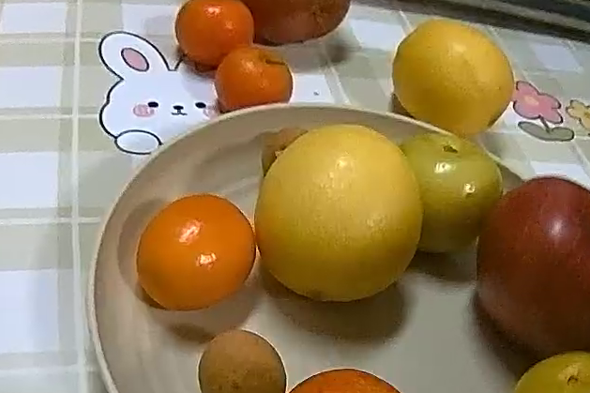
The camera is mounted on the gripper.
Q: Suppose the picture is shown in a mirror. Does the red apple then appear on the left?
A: yes
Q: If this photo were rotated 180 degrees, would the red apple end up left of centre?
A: yes
